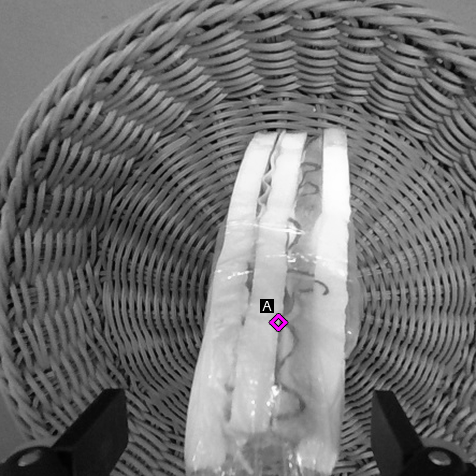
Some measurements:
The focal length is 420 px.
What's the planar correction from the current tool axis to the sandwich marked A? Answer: Right: 0.4 inches, then up: 1.4 inches
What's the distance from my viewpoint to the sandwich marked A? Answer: 5.6 inches
